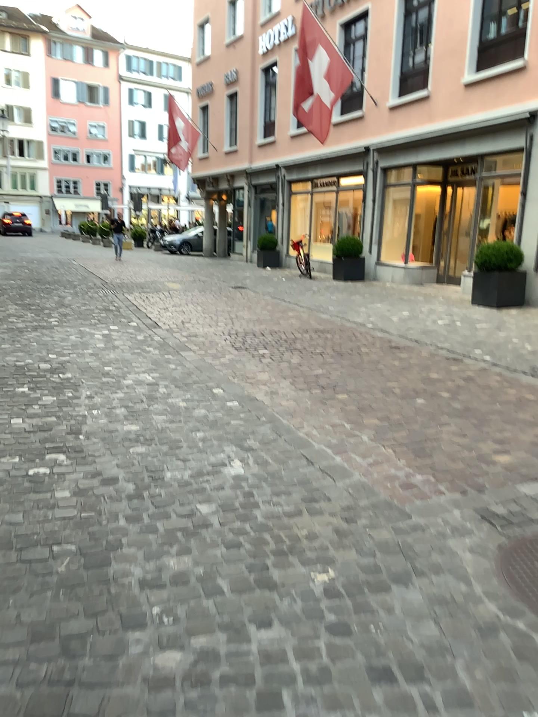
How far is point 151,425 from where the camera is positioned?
3.92 metres

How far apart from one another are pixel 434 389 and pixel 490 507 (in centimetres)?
203

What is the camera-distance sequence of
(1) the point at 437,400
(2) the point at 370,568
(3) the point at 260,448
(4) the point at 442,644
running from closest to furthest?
(4) the point at 442,644 < (2) the point at 370,568 < (3) the point at 260,448 < (1) the point at 437,400

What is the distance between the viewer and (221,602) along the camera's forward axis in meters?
2.06

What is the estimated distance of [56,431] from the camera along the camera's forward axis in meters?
3.70

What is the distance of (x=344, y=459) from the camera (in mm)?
3455

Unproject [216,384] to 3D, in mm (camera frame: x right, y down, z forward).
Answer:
(-436, 277, 4961)

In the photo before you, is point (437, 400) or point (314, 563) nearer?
point (314, 563)

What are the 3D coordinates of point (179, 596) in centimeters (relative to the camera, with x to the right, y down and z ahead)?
(-31, 86, 208)

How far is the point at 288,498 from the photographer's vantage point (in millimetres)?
2924

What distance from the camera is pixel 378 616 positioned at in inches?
79.4

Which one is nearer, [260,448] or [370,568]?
[370,568]

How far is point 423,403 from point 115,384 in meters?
2.45

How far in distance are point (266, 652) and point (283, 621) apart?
0.53ft

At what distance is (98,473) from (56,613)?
118 centimetres

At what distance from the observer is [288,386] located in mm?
4934

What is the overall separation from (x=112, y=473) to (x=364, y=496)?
1311mm

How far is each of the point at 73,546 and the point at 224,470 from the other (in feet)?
3.41

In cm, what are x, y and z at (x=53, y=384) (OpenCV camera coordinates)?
(-171, 26, 473)

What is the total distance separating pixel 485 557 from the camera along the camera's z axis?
2412 millimetres

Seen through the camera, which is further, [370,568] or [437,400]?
[437,400]

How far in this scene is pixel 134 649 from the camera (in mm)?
1811

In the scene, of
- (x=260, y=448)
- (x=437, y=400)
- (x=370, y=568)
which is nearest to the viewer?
(x=370, y=568)
